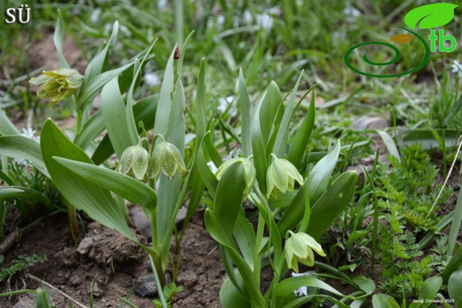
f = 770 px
Q: Estimate the real-world distance between the plant stem at x=258, y=247 and the green lance-shaped leaf at x=79, y=183. Report lengths in centimeters.
A: Roughly 14.5 cm.
Q: Does a 5.5 cm opening suffice to grasp the green lance-shaped leaf at x=79, y=183 across its width? (yes/no)
A: Yes.
Q: Determine the length of the gray stone at x=148, y=286. Report lengths in centimeters.
A: Roughly 3.2 cm.
Q: Measure the straight-line distance from the gray stone at x=148, y=286 to the small rock at x=370, y=123. Report lengths in centimeters.
A: Roughly 31.3 cm.
Q: I'm curious how long the green lance-shaped leaf at x=79, y=183 is. Report lengths in centimeters.
A: Roughly 12.5 cm.
Q: Seen from the camera, which is farther off, the small rock at x=370, y=123 or the green lance-shaped leaf at x=79, y=183?
A: The small rock.
Q: Jaw opening for the plant stem at x=258, y=247? Report lengths in centimeters.
A: Roughly 0.4 cm.
